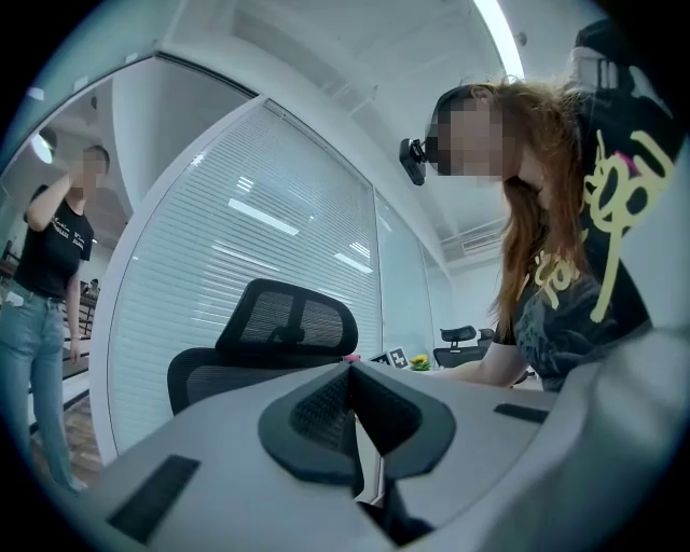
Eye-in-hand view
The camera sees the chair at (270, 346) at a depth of thirty-three centimetres.
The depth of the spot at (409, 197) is two hundred eighteen centimetres.
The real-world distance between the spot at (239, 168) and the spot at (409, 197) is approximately two hundred twenty-eight centimetres.
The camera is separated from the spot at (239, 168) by fifty-one centimetres.
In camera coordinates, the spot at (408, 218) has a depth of one hundred eighty centimetres.
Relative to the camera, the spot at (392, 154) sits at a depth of one hundred eighty-eight centimetres.
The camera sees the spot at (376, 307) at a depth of ninety-three centimetres.
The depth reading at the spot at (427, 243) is two hundred thirty-two centimetres.
